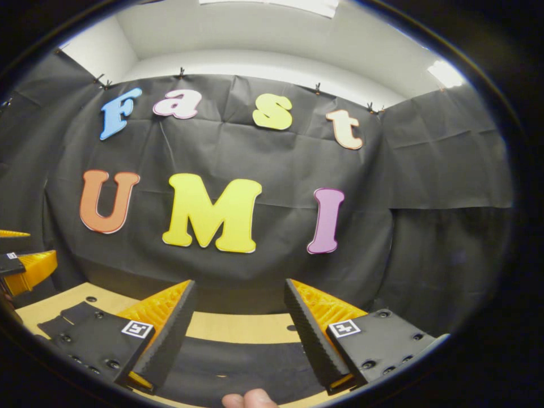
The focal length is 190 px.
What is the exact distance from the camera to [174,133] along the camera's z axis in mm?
609

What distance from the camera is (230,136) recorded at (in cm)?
68.9

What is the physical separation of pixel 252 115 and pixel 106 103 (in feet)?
2.498

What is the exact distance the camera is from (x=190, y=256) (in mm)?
571

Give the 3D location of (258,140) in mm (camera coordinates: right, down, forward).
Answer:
(-48, -306, 725)

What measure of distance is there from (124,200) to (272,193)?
0.582 metres

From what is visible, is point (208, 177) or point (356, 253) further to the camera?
point (356, 253)

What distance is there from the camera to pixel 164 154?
1.938ft

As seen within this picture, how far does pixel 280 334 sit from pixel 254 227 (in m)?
0.473

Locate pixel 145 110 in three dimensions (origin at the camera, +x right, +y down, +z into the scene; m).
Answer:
(-0.555, -0.509, 0.579)

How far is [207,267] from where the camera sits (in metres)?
0.581

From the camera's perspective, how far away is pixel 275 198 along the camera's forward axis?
0.696 m

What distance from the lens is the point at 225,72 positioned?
2.503ft

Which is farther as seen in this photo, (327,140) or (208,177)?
(327,140)

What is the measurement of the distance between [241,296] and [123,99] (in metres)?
1.186

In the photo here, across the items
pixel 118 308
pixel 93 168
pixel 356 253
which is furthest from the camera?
pixel 356 253

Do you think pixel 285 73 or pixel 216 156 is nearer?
pixel 216 156

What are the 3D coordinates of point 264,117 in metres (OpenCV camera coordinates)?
(-0.019, -0.455, 0.760)

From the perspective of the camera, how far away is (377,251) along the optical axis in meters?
0.790

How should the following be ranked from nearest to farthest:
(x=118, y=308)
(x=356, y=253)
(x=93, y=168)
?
(x=118, y=308) → (x=93, y=168) → (x=356, y=253)

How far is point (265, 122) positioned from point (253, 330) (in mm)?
978

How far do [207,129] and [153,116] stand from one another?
27.5cm

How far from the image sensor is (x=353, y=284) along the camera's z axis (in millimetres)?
748
